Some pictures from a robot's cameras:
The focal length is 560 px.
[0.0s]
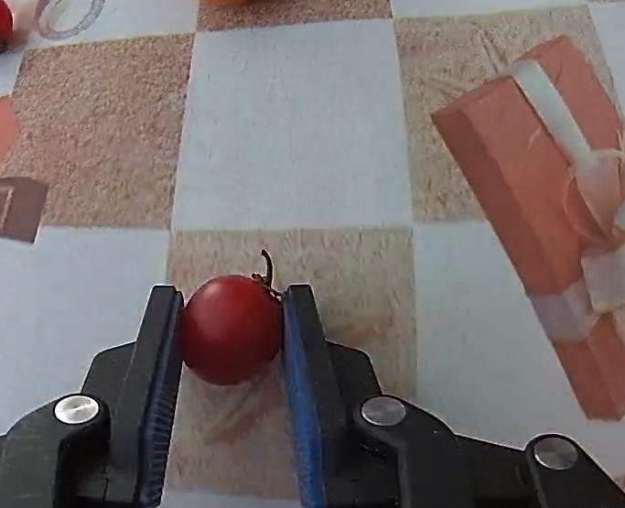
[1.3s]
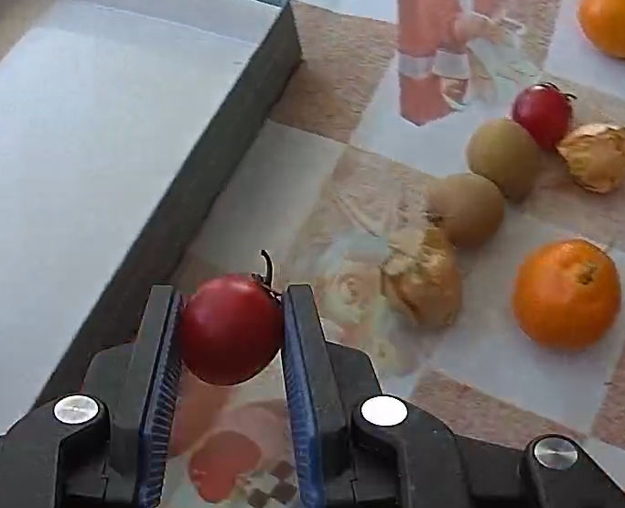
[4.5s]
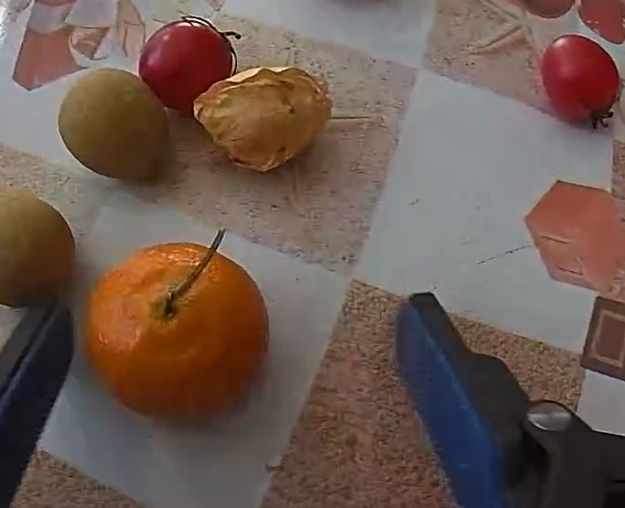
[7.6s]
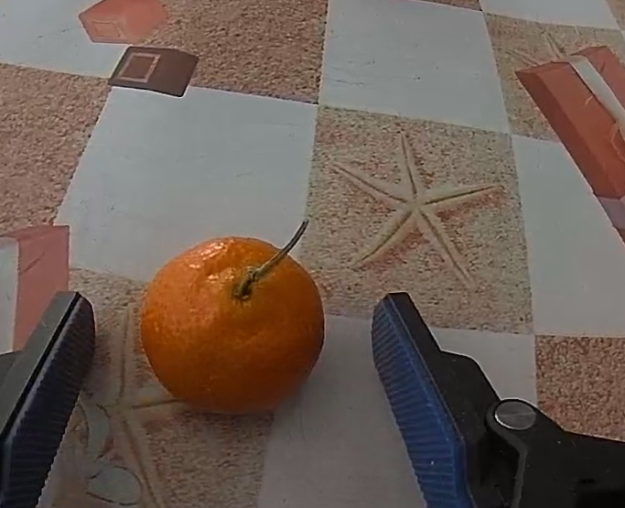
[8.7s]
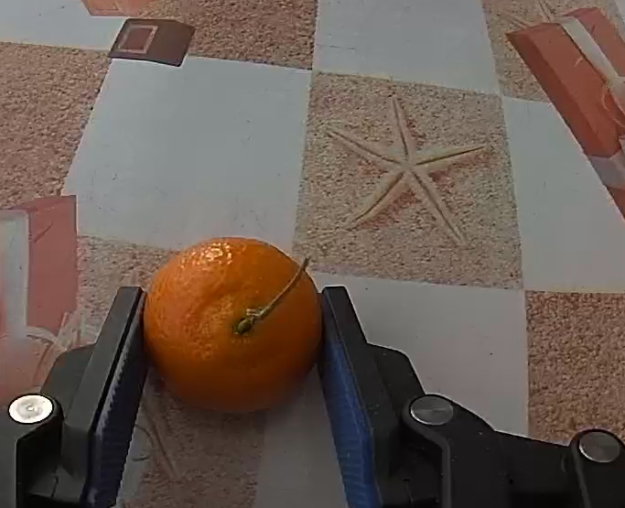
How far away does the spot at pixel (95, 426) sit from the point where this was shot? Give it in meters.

The depth is 0.076 metres.

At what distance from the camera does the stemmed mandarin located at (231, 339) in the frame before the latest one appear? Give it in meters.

The depth is 0.099 metres.

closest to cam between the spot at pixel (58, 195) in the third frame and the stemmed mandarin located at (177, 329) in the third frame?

The stemmed mandarin located at (177, 329) in the third frame is closest.

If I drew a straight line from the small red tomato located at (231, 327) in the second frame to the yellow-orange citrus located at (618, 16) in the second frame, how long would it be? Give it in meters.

About 0.196 metres apart.

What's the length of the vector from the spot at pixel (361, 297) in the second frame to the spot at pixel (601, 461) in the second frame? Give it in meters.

Estimated: 0.104 metres.

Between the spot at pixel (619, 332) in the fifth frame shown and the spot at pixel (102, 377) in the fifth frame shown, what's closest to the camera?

Closer: the spot at pixel (102, 377) in the fifth frame shown

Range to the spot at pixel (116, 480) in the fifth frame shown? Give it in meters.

Looks like 0.079 metres.

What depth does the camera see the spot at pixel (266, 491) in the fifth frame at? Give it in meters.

That's 0.115 metres.

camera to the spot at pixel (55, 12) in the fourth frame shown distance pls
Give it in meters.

Depth: 0.175 metres.

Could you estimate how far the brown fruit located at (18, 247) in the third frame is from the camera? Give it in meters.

I'd estimate 0.107 metres.

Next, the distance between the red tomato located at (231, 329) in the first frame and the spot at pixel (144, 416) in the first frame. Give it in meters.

Estimated: 0.034 metres.

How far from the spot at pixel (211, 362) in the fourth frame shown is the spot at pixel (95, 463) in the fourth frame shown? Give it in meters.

0.037 metres or so.

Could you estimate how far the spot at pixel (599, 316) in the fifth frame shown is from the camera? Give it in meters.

It's about 0.140 metres away.

